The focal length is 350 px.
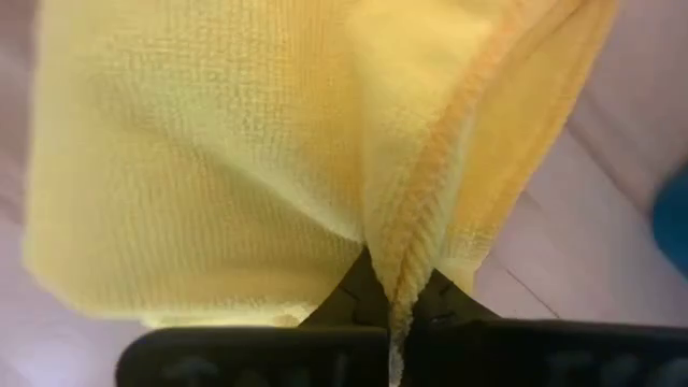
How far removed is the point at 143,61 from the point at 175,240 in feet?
0.181

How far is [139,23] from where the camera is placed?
10.3 centimetres

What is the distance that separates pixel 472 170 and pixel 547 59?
0.042m

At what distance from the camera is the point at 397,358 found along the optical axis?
81mm

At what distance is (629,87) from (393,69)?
80 millimetres

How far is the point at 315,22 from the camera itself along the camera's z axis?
10.6 cm

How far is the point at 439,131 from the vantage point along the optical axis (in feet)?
0.330

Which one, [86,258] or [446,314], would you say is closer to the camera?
[446,314]

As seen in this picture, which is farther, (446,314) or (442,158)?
(442,158)

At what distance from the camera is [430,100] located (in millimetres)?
101

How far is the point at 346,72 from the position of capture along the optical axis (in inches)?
4.23

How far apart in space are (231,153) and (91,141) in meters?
0.044

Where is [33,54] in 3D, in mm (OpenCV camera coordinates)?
(-99, -45, 110)

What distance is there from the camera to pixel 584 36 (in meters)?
0.108

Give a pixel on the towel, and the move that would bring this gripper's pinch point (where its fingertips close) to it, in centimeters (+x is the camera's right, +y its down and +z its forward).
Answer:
(204,161), offset (-5.5, -2.9, 0.1)

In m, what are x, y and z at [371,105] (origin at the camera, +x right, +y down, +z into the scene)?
(0.008, -0.027, 0.104)

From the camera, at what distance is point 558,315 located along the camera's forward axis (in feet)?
0.413
